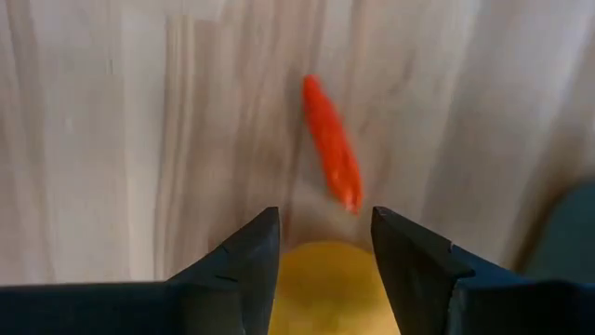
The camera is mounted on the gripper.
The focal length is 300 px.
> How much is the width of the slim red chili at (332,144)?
approx. 1.3 centimetres
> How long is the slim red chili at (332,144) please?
approx. 6.0 centimetres
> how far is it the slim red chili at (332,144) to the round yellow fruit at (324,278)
approx. 5.0 centimetres
